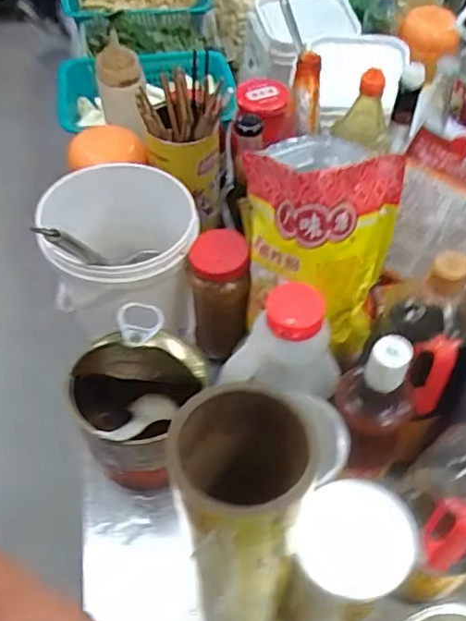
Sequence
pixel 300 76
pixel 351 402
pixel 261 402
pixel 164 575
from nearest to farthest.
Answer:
pixel 261 402 < pixel 351 402 < pixel 164 575 < pixel 300 76

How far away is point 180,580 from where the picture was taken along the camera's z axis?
61.9cm

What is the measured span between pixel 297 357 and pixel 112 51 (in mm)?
537

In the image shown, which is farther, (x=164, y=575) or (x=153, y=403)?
(x=153, y=403)

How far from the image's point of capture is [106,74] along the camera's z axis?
2.931 ft

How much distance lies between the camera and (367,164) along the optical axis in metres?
0.598

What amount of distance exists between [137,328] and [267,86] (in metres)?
0.534

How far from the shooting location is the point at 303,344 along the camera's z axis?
0.553 meters

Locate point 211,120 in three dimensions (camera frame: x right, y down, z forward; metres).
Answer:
(-0.024, -0.236, 0.800)

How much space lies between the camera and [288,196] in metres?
0.602

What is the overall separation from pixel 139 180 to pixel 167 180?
48 mm

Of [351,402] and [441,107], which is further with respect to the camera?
[441,107]

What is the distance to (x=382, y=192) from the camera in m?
0.613

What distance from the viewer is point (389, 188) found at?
0.615 m

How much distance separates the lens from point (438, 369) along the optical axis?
21.53 inches

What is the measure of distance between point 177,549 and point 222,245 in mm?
360

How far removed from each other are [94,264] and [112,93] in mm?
344

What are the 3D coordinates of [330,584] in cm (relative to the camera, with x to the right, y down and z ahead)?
(7.8, 21.9, 43.1)

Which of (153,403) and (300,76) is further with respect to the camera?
(300,76)

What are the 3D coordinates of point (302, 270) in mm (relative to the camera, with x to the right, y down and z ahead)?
(75, -38, 622)

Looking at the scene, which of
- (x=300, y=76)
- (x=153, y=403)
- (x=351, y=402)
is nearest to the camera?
(x=351, y=402)

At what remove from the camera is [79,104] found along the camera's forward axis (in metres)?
1.130

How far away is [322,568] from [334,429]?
133 millimetres
